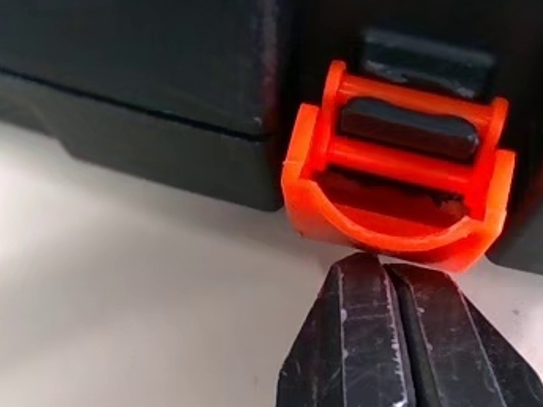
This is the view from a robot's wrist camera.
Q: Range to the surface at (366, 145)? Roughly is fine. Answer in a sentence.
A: The surface at (366, 145) sits about 77 millimeters away.
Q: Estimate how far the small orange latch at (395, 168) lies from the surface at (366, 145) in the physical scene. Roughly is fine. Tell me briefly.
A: Just about 4 millimeters.
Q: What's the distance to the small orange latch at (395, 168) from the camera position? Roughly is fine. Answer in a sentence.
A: That's 76 millimeters.
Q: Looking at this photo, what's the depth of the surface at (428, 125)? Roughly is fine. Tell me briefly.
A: About 72 millimeters from the camera.
